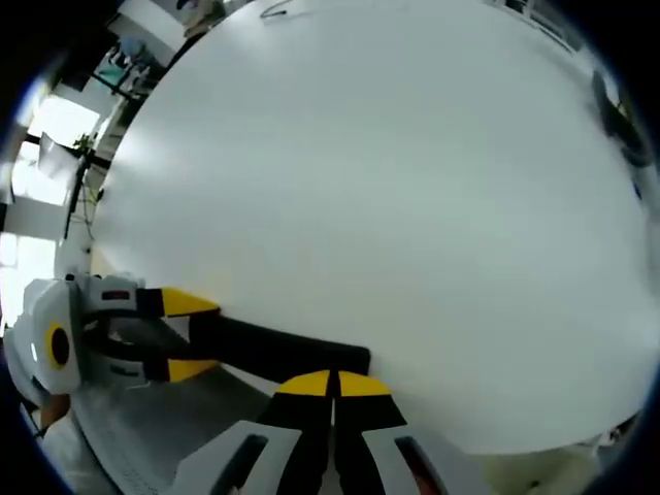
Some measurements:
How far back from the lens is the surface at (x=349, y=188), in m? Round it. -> Approx. 0.15 m.
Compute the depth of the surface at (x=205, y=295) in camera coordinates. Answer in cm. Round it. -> Approx. 17 cm.
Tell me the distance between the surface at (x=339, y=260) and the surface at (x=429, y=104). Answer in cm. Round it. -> Approx. 16 cm.
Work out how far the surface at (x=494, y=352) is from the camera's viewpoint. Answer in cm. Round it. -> Approx. 11 cm.
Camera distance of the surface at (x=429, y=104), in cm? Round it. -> Approx. 14 cm.
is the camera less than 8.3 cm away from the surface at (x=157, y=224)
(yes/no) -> No.
